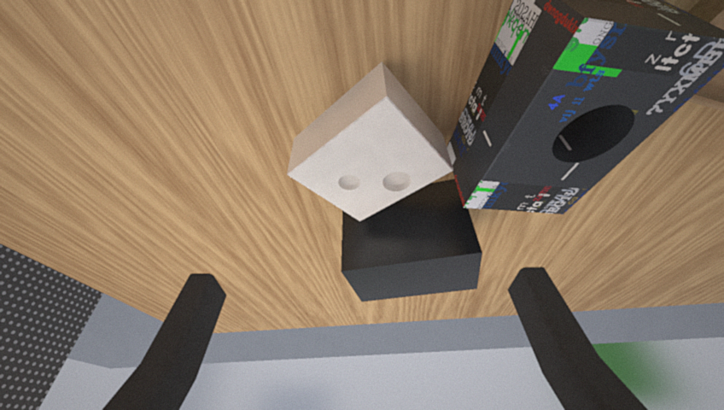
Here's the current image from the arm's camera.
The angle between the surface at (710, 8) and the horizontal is 90 deg.
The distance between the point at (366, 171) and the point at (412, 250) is 5 centimetres.
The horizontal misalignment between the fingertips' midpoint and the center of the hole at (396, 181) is 2 centimetres.
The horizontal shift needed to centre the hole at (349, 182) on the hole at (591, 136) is 10 centimetres.
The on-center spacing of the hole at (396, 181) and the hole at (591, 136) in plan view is 8 centimetres.
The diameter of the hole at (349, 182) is 1 centimetre.
